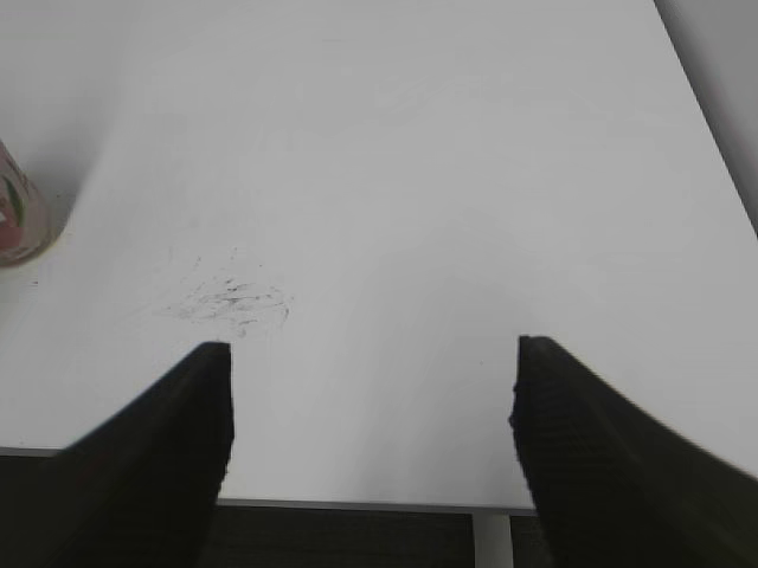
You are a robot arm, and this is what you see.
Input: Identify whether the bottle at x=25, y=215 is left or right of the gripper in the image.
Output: left
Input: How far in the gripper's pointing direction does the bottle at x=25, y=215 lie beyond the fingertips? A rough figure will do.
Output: 274 mm
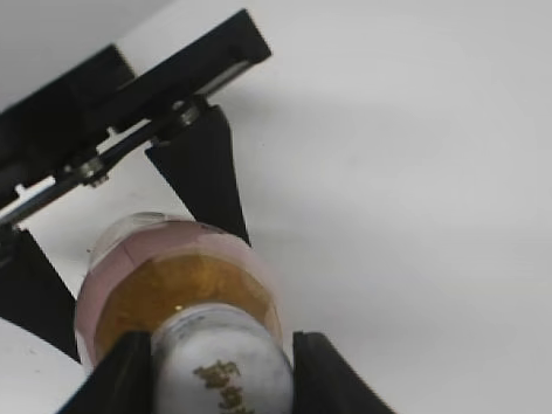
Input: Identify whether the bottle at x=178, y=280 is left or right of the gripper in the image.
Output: left
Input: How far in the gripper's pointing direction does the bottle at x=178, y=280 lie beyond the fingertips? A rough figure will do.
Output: 27 mm
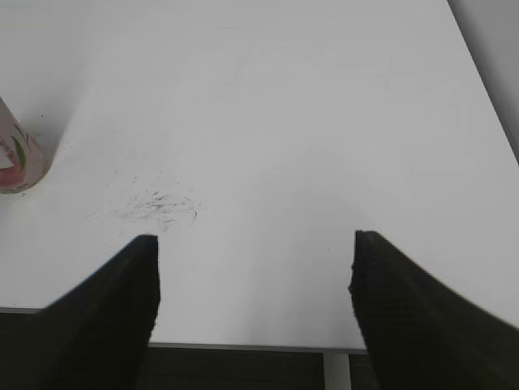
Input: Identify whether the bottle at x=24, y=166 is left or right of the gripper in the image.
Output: left
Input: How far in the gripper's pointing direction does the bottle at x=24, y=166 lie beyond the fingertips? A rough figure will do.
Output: 276 mm
